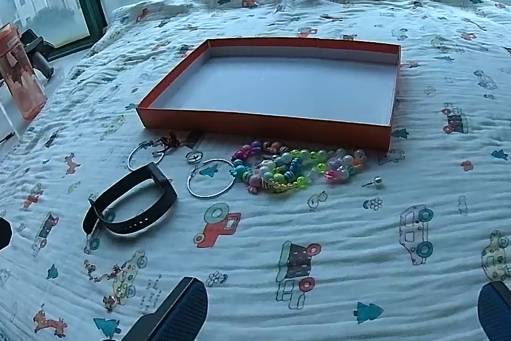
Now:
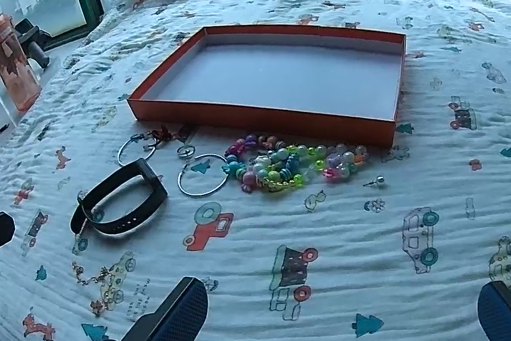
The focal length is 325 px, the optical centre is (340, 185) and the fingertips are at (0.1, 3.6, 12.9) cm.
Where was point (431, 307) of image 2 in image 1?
[427, 295]
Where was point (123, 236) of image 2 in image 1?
[135, 235]
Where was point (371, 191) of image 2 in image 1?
[369, 191]
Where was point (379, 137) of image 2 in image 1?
[377, 141]
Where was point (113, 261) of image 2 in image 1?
[125, 259]
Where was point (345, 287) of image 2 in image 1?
[346, 278]
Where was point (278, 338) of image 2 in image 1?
[284, 326]
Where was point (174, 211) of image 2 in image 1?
[184, 212]
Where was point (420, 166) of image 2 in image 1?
[415, 167]
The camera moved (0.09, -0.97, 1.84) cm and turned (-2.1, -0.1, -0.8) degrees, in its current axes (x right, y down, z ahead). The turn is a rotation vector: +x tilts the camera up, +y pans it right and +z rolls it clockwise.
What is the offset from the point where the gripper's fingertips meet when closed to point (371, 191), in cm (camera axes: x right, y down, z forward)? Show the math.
In image 1: (369, 191)
Lens distortion: small
Corrected for the turn = (369, 191) rotated by (2.1, 0.1, 0.8) degrees = (370, 179)
Shift in y = 179 - 191 = -12 px
Pixels from centre = 179 - 185 = -6 px
Depth = (focal length * move down - pixels from centre * move ahead) / shift = (325 * (-0.97) - (-6) * 1.84) / (-12) = (-315.25 - (-11.04)) / (-12) = -304.21 / (-12) = 25.4 cm
Right of the camera = (x - centre x) * depth / focal length = (371 - 340) * 25.4 / 325 = 2.4 cm
Down from the camera = (y - centre y) * depth / focal length = (191 - 185) * 25.4 / 325 = 0.5 cm
From the fingertips = (right, down, depth) - fingertips = (2.4, 0.5, 25.4) - (0.1, 3.6, 12.9) = (2.3, -3.1, 12.5) cm
Would the fingertips close on that exact spot? no
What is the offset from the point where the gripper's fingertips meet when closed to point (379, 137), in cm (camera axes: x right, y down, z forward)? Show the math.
In image 1: (377, 141)
Lens distortion: small
Corrected for the turn = (377, 141) rotated by (2.1, 0.1, 0.8) degrees = (378, 129)
Shift in y = 129 - 137 = -8 px, too small to triangulate
Depth: about 28.2 cm
Right of the camera = (x - centre x) * depth / focal length = (379 - 340) * 28.2 / 325 = 3.4 cm
Down from the camera = (y - centre y) * depth / focal length = (137 - 185) * 28.2 / 325 = -4.2 cm
From the fingertips = (right, down, depth) - fingertips = (3.4, -4.2, 28.2) - (0.1, 3.6, 12.9) = (3.3, -7.8, 15.3) cm
Would the fingertips close on that exact spot? no
